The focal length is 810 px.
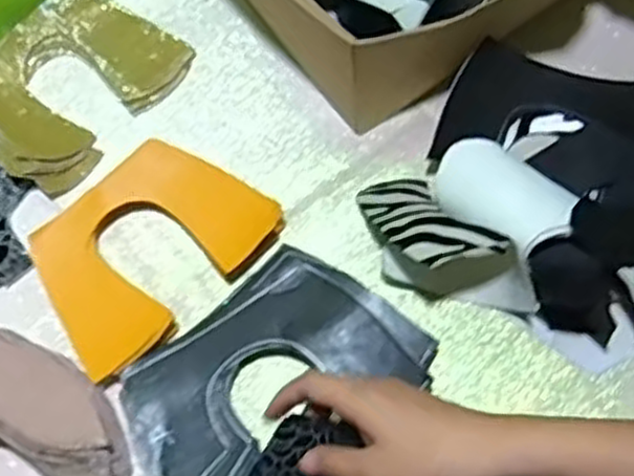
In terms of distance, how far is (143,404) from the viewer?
21.22 inches

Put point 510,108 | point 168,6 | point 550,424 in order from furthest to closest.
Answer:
point 168,6 → point 510,108 → point 550,424

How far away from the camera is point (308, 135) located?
2.079 ft

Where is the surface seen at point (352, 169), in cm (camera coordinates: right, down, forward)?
(2.7, -5.2, 61.2)

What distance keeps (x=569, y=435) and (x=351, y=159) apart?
11.25 inches

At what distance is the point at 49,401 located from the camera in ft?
1.720

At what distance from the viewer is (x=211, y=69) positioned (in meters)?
0.663

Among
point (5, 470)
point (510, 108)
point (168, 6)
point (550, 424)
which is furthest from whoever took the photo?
point (168, 6)

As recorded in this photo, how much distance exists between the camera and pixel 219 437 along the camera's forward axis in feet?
1.720

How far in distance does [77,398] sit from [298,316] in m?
0.151

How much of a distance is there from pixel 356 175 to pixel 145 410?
225 millimetres

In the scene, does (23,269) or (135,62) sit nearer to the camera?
(23,269)

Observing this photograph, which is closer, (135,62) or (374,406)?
(374,406)

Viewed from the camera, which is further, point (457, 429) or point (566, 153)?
point (566, 153)

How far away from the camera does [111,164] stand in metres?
0.636

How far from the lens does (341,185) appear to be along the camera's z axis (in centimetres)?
60.7

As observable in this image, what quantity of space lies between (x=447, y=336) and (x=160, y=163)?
0.243 meters

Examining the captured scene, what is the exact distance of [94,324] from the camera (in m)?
0.565

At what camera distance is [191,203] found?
0.594 meters

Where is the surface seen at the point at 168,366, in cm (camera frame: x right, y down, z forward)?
(-9.9, 8.6, 54.7)

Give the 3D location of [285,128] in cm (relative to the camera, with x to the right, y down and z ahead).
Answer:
(-2.4, -8.6, 63.8)

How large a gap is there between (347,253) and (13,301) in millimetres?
242

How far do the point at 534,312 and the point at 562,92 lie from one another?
0.175m
